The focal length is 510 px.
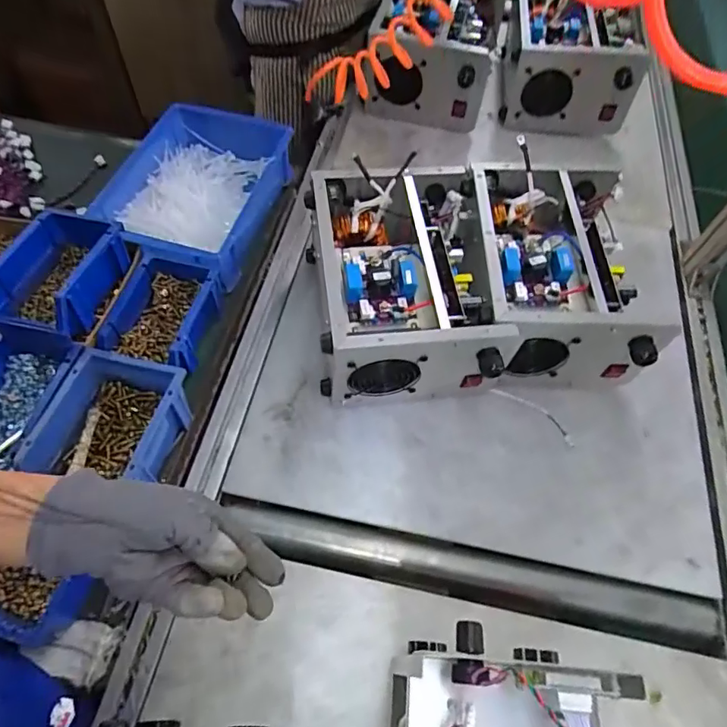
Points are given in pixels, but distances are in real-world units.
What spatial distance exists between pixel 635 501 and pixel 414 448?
276mm

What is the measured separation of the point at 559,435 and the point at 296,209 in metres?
0.53

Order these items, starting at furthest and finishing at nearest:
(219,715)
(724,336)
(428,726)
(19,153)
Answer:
(19,153)
(724,336)
(219,715)
(428,726)

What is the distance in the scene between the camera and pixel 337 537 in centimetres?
61.1

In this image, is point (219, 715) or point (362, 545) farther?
point (362, 545)

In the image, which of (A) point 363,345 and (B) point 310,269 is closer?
(A) point 363,345

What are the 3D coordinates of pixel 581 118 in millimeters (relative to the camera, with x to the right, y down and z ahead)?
(398, -447, 936)

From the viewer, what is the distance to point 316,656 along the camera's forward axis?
1.759ft

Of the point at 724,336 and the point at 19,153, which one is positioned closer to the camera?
the point at 724,336

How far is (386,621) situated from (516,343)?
1.108ft

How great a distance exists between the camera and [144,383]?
24.12 inches

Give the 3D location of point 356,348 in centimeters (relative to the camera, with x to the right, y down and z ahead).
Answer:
(-0.8, -1.6, 55.3)

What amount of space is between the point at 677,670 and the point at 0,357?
2.685ft

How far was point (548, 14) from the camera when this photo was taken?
0.96 metres

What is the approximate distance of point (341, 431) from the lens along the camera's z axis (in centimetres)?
65.7

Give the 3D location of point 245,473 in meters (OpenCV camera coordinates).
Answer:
(-0.144, 0.134, 0.625)

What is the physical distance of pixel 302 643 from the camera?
543 mm

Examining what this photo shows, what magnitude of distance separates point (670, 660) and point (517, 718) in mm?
240

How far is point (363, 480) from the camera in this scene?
63.6 cm

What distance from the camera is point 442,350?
0.57 m

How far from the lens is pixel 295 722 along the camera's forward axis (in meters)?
0.50

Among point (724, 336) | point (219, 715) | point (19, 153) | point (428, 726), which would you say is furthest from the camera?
point (19, 153)

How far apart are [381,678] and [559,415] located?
1.245ft
